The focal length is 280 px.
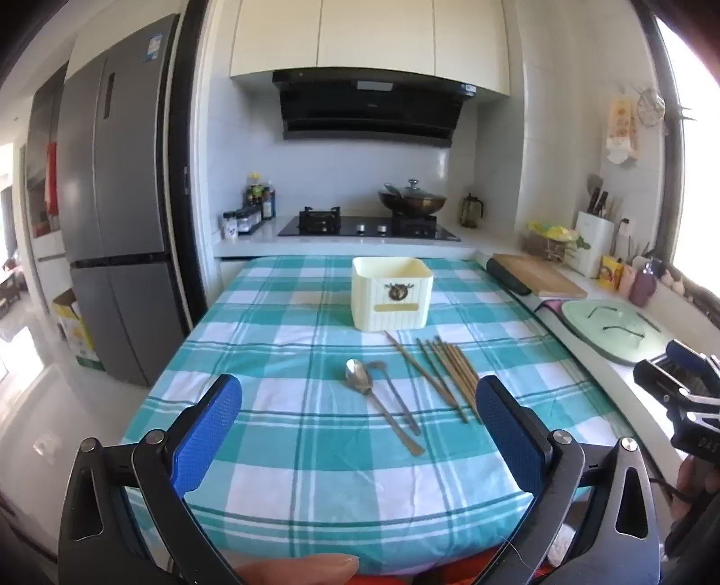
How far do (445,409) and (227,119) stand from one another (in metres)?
1.27

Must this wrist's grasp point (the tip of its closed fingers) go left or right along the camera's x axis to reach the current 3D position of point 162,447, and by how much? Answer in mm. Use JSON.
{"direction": "left", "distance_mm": 57}

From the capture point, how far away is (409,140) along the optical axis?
49.27 inches

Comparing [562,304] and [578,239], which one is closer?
[562,304]

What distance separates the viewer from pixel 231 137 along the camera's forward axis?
0.99m

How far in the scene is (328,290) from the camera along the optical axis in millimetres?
759

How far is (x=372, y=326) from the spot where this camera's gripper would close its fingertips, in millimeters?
450

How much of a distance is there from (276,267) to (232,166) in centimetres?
58.8

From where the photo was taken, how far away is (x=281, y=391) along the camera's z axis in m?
0.42

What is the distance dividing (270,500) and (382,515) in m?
0.13

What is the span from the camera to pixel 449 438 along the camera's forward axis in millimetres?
340

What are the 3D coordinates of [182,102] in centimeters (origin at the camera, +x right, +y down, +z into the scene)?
(-59.4, -66.6, 62.9)

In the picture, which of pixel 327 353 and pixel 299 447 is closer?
pixel 299 447

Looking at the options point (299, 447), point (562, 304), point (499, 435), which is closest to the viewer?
point (499, 435)

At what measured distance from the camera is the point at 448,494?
0.843ft

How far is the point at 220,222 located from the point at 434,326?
914 millimetres

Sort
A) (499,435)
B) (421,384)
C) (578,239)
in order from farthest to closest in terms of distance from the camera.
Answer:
(578,239), (421,384), (499,435)

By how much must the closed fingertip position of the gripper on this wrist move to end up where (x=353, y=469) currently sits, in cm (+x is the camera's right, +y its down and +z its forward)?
(-0.5, 17.7, 16.8)

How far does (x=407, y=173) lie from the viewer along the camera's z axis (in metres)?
1.41

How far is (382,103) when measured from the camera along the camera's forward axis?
3.526ft

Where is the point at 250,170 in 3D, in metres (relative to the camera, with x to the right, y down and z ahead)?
(-0.573, -0.684, 1.302)

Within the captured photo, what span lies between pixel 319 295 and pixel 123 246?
93.0cm

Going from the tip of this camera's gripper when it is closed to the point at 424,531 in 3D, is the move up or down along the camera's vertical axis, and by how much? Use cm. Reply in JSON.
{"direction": "down", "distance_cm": 21.8}

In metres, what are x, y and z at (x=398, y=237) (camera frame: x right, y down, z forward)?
(0.163, -0.235, 1.065)

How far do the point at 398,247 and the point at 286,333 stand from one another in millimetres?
579

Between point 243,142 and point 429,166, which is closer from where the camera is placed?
point 243,142

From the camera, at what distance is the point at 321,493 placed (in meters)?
0.26
